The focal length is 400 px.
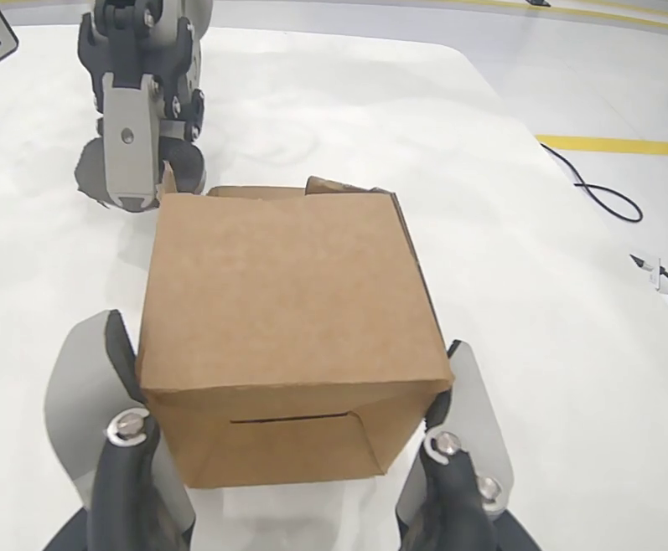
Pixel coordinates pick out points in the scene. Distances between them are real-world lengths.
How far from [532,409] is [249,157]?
24.8 cm

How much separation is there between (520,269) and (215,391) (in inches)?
8.99

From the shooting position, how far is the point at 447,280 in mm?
250

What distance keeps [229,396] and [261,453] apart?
1.48 inches

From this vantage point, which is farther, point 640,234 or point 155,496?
point 640,234

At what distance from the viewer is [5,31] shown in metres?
0.197

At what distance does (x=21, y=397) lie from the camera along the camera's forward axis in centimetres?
15.6

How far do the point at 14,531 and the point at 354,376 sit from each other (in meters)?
0.142

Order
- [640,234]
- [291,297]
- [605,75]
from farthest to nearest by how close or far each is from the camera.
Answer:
[605,75] > [640,234] > [291,297]

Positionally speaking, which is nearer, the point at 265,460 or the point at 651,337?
the point at 265,460

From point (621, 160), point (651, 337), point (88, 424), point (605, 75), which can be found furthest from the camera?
point (605, 75)

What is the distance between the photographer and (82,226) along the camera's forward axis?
0.766 feet

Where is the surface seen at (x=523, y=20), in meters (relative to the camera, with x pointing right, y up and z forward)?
(1.130, 1.520, 2.692)

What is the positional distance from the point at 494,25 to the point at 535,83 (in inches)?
29.25

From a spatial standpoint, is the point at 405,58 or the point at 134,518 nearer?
the point at 134,518

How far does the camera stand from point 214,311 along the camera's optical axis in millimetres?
108

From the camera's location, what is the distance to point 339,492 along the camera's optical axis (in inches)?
5.98

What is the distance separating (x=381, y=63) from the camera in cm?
46.0

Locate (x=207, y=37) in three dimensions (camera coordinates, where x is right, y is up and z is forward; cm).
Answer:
(-13.4, 25.1, 44.7)

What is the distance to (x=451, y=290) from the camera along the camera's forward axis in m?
0.244

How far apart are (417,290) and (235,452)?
0.077m

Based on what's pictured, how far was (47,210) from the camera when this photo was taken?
0.238 meters

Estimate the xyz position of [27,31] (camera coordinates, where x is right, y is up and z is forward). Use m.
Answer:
(-0.321, 0.261, 0.415)
